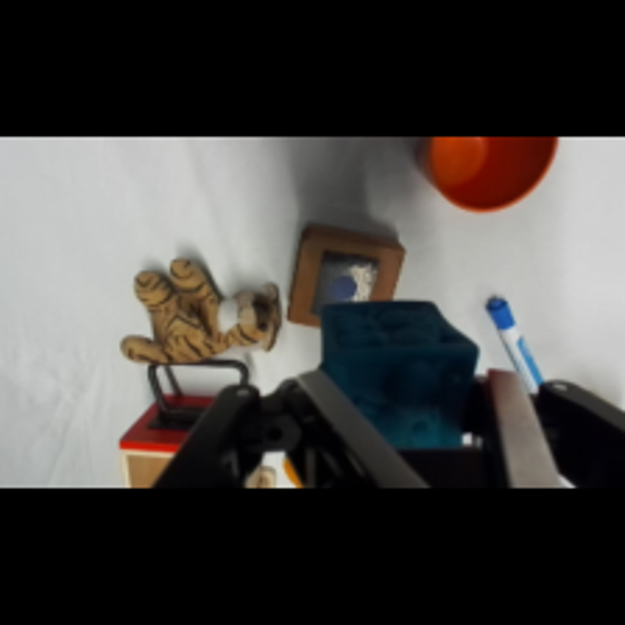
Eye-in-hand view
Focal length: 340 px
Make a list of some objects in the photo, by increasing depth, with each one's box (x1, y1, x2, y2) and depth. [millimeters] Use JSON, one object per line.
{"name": "orange bowl", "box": [427, 137, 558, 212], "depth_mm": 270}
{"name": "brown wooden box", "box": [287, 226, 405, 326], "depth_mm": 282}
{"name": "tiger plush toy", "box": [123, 259, 282, 366], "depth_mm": 286}
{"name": "blue white marker", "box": [488, 299, 544, 393], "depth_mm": 320}

